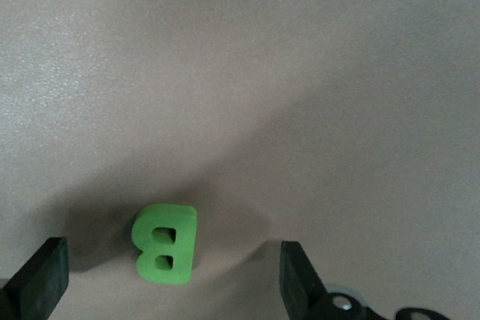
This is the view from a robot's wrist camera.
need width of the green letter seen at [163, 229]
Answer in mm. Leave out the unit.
24
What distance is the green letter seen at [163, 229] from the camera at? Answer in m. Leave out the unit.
0.15
